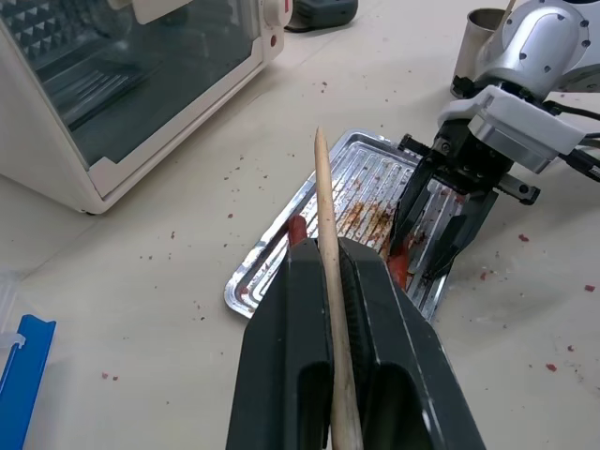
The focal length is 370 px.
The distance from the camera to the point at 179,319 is 26.4 cm.
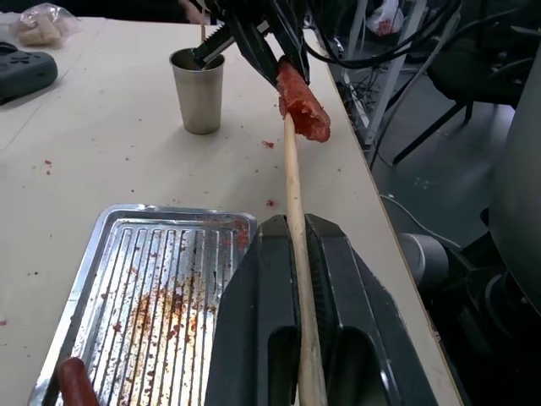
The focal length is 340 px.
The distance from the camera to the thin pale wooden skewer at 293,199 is 9.6 cm.
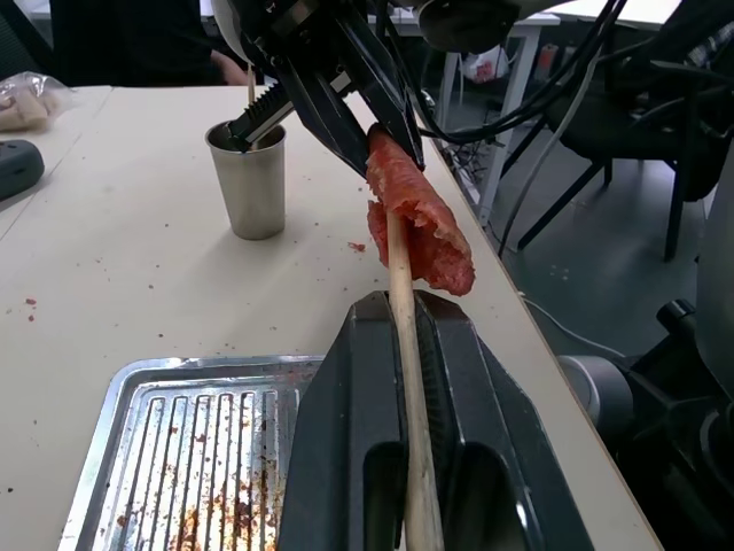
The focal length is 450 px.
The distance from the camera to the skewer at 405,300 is 8.8 cm.
